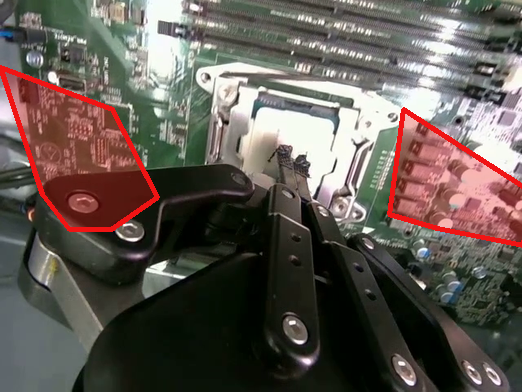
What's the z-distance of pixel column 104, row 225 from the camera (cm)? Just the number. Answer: 7.0
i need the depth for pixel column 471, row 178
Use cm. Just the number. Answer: 16.1
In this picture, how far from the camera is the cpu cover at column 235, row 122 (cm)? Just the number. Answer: 16.0
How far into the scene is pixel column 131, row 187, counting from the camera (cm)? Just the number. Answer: 8.5
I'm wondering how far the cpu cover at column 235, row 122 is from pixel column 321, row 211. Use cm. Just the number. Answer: 6.4
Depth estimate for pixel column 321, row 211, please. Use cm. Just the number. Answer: 12.8
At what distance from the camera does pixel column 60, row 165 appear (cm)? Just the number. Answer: 18.7
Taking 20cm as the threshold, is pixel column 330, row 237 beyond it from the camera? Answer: nope
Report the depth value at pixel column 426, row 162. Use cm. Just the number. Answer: 16.4
